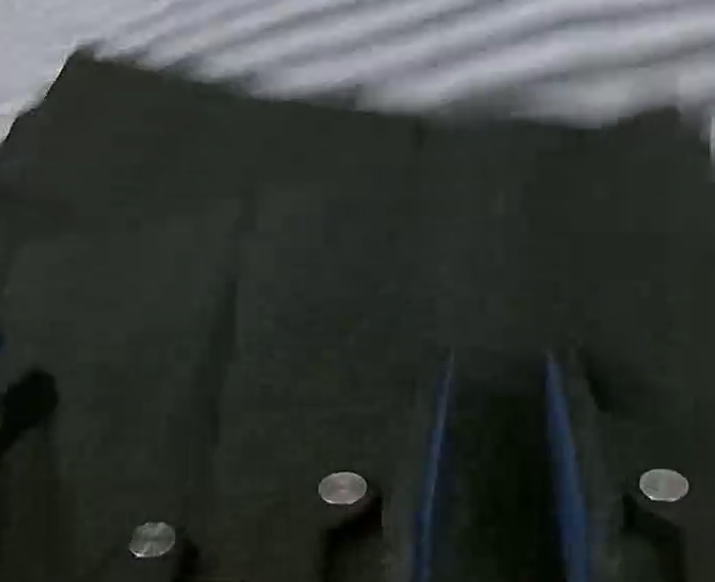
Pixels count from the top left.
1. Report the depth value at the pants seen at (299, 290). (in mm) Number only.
167
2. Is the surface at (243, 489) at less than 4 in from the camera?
No.
